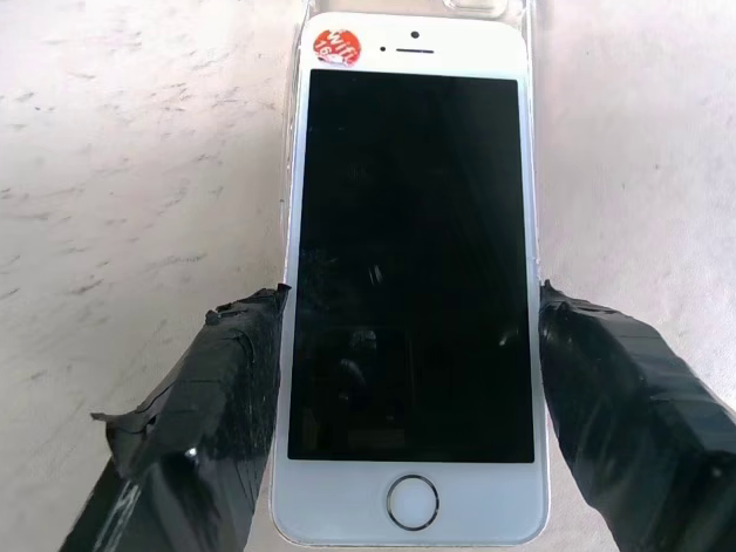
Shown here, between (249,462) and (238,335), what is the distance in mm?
20

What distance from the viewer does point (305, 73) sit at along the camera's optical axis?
105 mm

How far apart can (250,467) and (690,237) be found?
11.2 cm

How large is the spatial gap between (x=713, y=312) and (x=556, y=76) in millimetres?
69

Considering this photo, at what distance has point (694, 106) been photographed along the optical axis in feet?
0.386

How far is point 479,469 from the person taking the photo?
3.51 inches

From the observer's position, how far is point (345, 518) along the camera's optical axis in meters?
0.086

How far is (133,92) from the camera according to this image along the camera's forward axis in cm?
10.8

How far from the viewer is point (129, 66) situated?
0.109 metres

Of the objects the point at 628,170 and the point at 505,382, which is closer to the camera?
the point at 505,382

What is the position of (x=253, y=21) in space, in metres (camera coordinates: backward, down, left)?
(-0.113, -0.063, 0.028)

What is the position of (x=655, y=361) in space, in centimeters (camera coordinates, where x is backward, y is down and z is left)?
(-6.6, 1.2, -4.1)

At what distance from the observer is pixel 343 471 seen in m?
0.088

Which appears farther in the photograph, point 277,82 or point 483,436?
point 277,82

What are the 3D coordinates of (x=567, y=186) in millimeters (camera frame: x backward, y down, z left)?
(-112, -21, -48)

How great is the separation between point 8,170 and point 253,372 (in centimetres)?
8.2

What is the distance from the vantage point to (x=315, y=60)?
105mm

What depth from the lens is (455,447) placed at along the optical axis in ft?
0.295

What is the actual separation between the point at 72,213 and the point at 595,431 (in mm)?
115

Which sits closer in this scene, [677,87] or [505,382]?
[505,382]

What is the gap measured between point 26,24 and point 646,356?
0.483 feet
